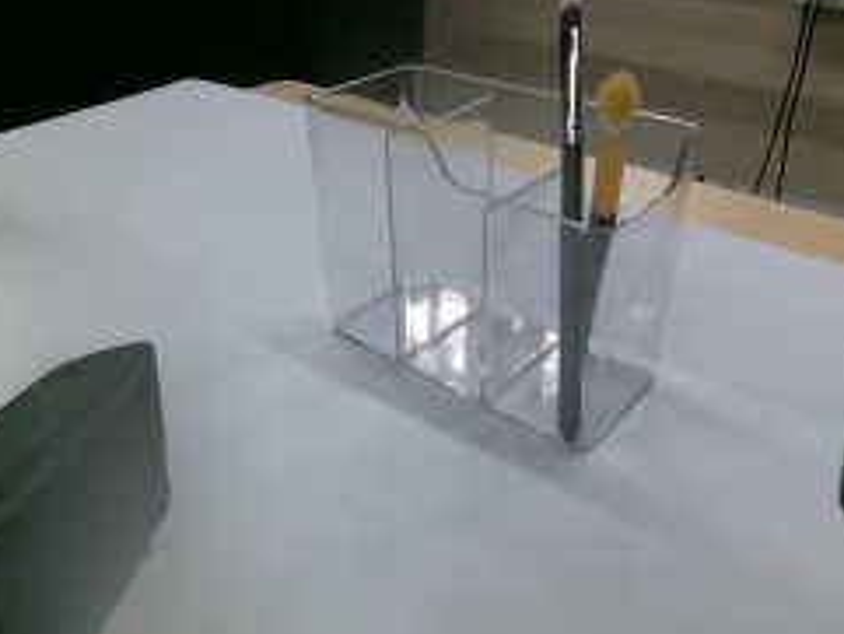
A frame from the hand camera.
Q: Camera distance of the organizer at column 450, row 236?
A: 251 millimeters.
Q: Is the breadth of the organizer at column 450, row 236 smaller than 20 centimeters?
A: Yes.
